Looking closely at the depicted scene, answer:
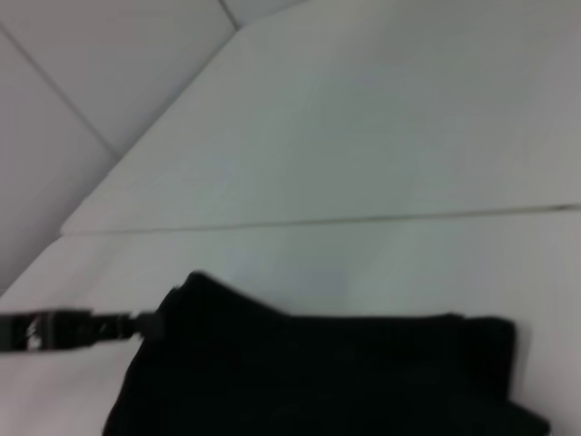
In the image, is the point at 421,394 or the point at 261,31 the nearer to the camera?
the point at 421,394

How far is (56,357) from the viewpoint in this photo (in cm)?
55.4

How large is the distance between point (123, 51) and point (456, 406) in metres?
0.85

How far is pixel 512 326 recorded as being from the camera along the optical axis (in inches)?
12.37

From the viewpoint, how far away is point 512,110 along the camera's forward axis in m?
0.47

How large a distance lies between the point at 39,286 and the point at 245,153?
12.30 inches

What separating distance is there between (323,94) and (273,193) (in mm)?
187

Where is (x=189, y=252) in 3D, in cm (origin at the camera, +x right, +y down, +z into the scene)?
(-11.1, 3.4, 57.4)

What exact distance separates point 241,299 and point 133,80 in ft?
2.11

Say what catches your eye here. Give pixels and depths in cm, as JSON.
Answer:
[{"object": "shirt", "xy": [319, 372], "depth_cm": 35.9}]

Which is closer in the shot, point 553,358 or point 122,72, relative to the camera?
point 553,358

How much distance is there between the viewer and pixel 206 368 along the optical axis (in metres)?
0.41

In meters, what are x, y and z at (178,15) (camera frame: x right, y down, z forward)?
(-0.219, -0.379, 1.032)

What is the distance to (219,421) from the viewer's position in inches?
14.52

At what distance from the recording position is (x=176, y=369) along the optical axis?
42.7cm

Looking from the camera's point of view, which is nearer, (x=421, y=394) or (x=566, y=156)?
(x=421, y=394)

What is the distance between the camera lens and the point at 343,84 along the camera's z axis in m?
0.69

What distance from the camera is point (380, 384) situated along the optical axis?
326 mm
